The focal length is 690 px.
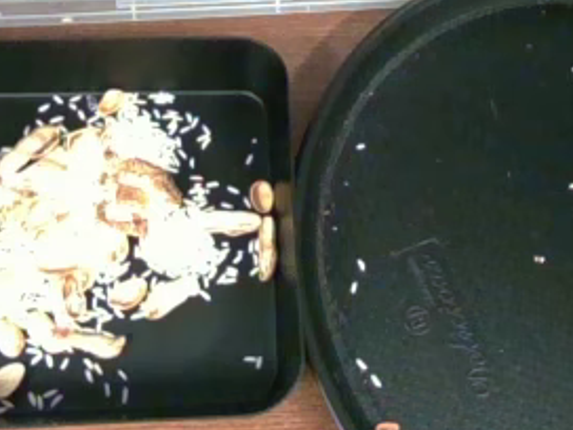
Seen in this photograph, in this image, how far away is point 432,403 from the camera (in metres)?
0.336

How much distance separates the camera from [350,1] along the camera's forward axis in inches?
16.13

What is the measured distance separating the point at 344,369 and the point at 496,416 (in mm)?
78

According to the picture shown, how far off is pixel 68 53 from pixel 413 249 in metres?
0.209

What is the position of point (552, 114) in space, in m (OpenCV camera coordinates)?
(0.157, -0.059, 0.391)

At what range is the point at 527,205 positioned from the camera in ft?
1.222

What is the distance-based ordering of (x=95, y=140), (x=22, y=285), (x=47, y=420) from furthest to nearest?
(x=95, y=140)
(x=22, y=285)
(x=47, y=420)

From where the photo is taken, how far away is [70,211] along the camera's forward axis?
34.9 centimetres

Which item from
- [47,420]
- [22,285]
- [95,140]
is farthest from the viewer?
[95,140]

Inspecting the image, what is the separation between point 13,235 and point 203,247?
93 millimetres

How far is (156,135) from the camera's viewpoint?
1.231 ft

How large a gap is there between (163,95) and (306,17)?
0.100 meters

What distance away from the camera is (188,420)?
1.013 feet

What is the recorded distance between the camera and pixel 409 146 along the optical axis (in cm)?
38.0

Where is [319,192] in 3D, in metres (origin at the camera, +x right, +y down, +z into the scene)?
(0.018, -0.012, 0.360)

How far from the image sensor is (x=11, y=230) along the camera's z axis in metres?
0.347

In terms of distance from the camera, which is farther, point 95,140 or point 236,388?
point 95,140

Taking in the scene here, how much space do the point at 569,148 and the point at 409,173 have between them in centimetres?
9.7

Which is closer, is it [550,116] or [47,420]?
[47,420]

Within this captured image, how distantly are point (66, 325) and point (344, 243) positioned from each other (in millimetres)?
142

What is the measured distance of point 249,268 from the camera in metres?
0.353

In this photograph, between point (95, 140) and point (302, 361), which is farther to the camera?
point (95, 140)

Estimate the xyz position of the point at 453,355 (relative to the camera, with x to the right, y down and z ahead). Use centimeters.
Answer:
(8.4, 7.0, 34.5)
